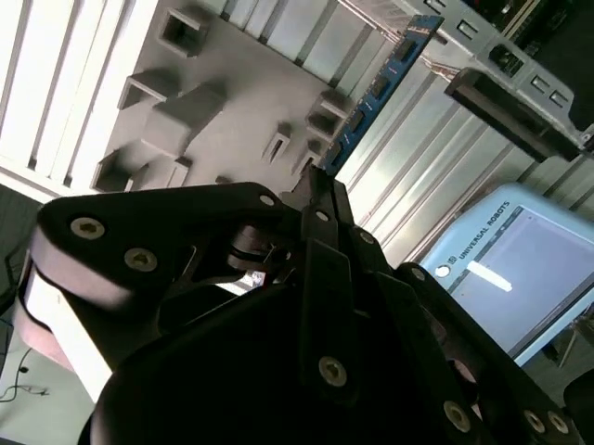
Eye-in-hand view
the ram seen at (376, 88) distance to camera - 17.2 cm.
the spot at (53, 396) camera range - 168.6 cm.
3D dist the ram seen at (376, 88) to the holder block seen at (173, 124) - 13.6 cm.
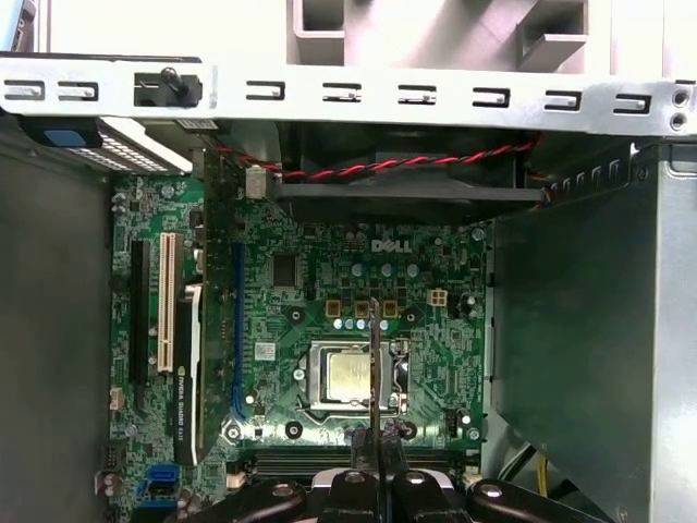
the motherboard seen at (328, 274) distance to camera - 28.2 cm.
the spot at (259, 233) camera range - 28.0 cm.
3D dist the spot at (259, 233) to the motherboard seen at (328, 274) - 5.2 cm.
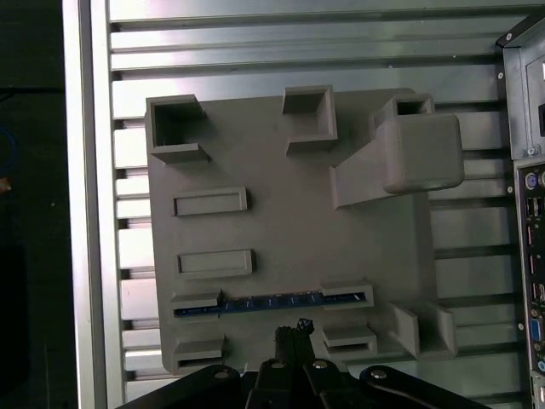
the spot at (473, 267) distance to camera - 27.1 cm.
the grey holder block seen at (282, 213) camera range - 26.1 cm.
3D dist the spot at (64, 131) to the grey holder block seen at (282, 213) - 108.2 cm.
